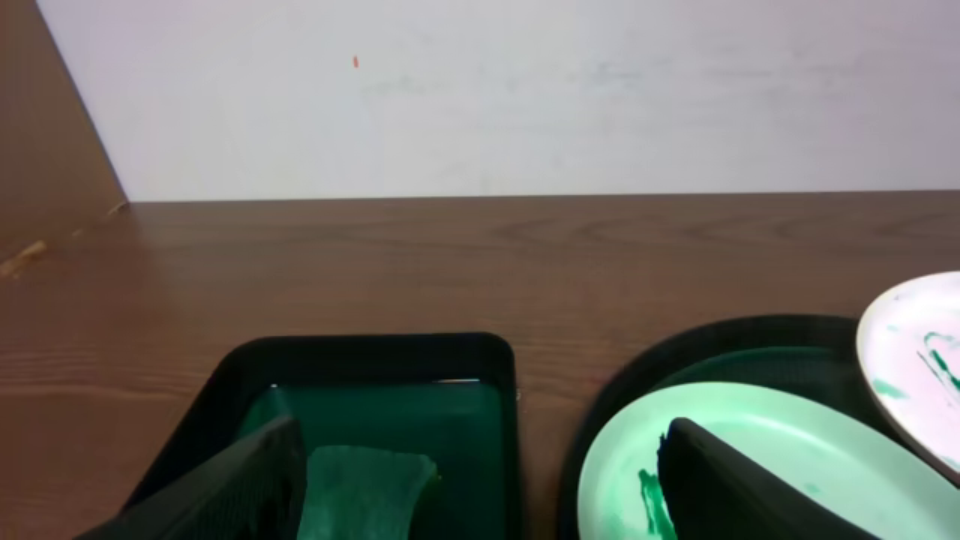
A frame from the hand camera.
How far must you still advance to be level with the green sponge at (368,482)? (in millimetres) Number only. 100
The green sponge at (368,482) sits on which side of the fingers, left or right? left
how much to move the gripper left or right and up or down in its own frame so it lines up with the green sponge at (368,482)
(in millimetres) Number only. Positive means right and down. -57, 129
